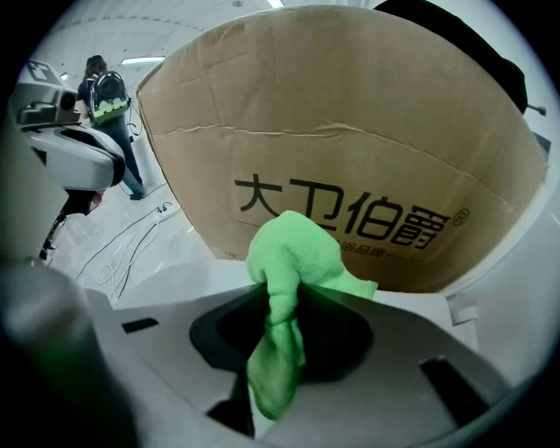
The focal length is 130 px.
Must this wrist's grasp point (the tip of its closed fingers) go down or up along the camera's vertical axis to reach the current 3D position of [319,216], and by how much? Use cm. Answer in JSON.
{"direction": "up", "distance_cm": 5.9}

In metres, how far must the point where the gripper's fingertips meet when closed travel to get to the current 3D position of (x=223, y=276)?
0.060

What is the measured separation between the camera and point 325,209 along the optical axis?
0.182 metres

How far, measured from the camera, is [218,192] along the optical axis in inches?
8.84

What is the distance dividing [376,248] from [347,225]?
0.250ft

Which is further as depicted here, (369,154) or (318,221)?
(318,221)

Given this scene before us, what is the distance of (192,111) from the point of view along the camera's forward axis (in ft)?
0.424

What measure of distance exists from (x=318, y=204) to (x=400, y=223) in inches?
4.90

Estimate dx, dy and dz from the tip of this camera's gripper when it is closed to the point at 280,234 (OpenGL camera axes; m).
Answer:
(0.005, 0.042, 0.003)

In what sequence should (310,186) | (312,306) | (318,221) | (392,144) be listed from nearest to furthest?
(312,306) < (392,144) < (310,186) < (318,221)

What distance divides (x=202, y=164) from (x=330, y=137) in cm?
19.8

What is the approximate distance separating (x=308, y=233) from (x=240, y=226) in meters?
0.199

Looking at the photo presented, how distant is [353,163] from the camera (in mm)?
130

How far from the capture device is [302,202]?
0.612 feet

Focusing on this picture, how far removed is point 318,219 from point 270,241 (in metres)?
0.116

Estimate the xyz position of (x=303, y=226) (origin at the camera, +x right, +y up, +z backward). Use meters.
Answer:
(0.017, -0.005, -0.108)

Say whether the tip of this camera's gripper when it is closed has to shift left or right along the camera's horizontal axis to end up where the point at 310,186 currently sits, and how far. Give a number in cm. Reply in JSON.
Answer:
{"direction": "right", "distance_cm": 4.2}

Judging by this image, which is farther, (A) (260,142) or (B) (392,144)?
(A) (260,142)

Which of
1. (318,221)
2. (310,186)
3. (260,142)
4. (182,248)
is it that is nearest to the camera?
(260,142)

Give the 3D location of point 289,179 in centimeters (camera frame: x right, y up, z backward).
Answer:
(0.8, 5.4, -16.9)

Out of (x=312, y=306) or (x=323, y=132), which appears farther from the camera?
(x=323, y=132)

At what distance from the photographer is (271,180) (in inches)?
7.00

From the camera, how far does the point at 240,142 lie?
0.151 m

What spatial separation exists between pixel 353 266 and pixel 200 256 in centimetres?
65.9

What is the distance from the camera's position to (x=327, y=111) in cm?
10.3

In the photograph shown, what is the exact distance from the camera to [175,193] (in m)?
0.278

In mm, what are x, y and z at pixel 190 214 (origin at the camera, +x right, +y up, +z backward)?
(-255, 16, -319)
